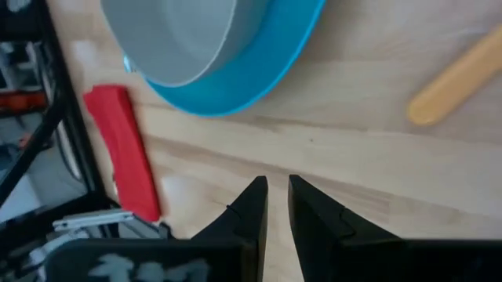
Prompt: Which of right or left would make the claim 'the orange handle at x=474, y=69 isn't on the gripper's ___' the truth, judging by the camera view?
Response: Left.

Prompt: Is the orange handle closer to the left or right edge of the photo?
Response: Right.

